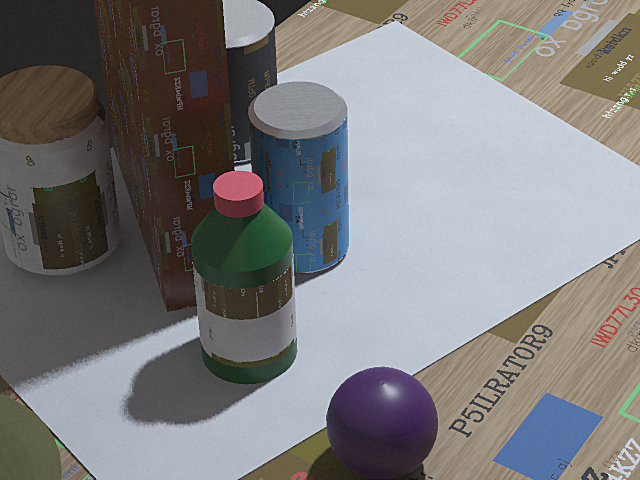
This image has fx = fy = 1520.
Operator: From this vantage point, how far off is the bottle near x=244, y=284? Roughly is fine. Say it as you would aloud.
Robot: Ninety-three centimetres.
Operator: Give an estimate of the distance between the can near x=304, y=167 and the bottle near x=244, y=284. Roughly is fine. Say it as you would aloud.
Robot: Eleven centimetres.
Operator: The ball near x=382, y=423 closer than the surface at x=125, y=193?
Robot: Yes.
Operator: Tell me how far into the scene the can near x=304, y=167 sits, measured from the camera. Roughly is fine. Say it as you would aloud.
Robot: One hundred centimetres.
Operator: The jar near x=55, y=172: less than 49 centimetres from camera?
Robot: No.
